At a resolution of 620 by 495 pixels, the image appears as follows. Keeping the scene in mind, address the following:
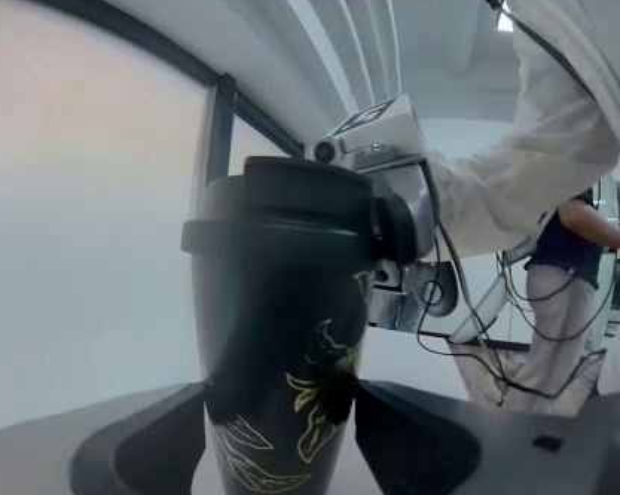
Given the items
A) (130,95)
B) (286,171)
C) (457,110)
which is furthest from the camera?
(457,110)

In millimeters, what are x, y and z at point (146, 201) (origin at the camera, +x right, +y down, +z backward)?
(-609, -190, -713)

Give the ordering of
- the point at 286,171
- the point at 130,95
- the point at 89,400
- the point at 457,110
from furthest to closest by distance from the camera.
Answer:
the point at 457,110 > the point at 130,95 > the point at 89,400 > the point at 286,171

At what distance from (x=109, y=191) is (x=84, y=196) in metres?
0.091

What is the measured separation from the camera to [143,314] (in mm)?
688

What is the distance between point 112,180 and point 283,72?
92.9 cm

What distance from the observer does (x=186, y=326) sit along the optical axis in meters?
0.887

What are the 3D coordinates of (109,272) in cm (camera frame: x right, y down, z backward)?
(-66.8, 7.1, -57.4)

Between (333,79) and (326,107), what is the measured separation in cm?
26.6

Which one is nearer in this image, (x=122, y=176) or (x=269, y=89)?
(x=122, y=176)

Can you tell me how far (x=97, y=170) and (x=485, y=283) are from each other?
2902 mm

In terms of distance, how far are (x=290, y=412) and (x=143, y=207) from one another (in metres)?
0.901

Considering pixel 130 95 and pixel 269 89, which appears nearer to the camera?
pixel 130 95

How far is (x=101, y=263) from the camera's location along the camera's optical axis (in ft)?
1.807

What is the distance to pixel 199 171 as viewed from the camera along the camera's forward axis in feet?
3.112

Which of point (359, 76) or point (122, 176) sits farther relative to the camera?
point (359, 76)

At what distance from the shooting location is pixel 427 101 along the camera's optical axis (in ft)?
7.666

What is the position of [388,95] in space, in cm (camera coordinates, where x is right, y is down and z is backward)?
(54.7, -102.3, -137.1)

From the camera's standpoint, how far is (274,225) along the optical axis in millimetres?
68

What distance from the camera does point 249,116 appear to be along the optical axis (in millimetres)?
1193

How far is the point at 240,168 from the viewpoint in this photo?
1.214 meters

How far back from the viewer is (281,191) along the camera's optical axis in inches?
2.77
